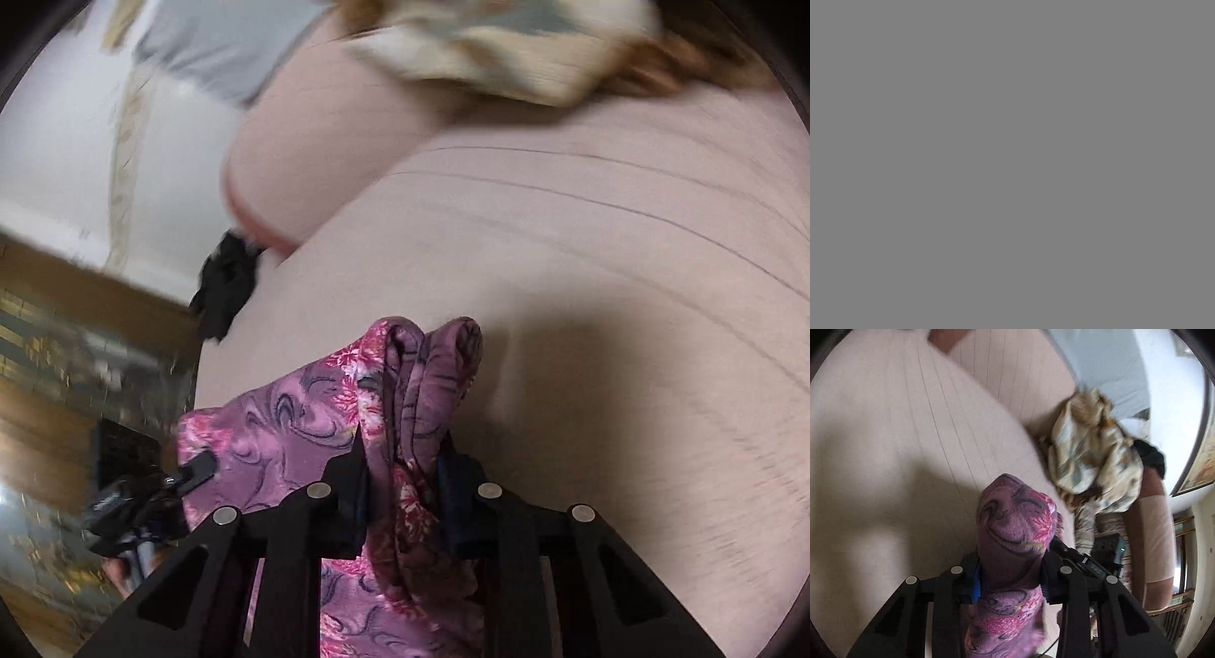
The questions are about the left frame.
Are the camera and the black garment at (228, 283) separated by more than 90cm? No.
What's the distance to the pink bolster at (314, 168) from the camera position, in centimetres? 34.5cm, roughly.
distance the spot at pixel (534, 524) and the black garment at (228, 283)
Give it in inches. Just about 24.2in.
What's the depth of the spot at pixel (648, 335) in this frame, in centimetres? Approximately 9.4cm.
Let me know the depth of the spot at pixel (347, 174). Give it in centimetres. 34.7cm.
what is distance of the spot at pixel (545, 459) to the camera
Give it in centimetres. Somewhere near 11.2cm.
